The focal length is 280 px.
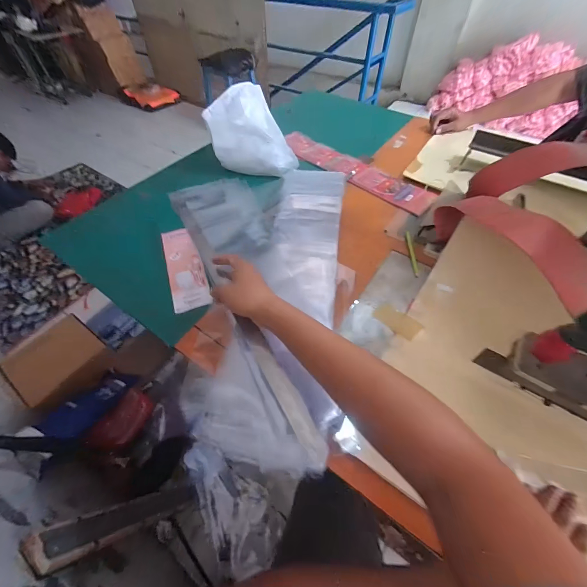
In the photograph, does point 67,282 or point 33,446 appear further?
point 67,282

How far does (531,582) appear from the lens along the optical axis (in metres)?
0.177

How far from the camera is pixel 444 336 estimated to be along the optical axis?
48.4 cm

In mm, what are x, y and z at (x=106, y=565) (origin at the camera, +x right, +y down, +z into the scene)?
(-434, 631, 643)

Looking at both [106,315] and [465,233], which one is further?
[106,315]

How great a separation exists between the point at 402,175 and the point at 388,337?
21.32 inches

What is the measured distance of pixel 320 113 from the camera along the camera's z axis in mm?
1246

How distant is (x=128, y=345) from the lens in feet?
3.801

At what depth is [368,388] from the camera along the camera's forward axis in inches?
11.18

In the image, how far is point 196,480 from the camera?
103.3 cm

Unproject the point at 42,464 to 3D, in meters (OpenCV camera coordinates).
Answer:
(-0.662, 0.450, 0.731)

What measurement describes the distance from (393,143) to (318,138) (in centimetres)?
46.9

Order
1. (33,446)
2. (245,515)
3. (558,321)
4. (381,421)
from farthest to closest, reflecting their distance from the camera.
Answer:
(245,515)
(33,446)
(558,321)
(381,421)

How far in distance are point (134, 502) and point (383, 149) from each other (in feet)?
4.445

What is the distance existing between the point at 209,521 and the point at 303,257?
1.013 m

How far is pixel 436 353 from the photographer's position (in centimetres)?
47.0

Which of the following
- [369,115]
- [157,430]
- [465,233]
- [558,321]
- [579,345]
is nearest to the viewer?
[579,345]

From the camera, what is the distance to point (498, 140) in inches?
30.54

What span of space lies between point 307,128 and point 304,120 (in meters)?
0.038

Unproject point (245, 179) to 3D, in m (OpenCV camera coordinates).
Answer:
(-0.139, -0.333, 0.809)

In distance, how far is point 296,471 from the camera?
37.1 centimetres

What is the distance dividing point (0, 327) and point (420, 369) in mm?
2026
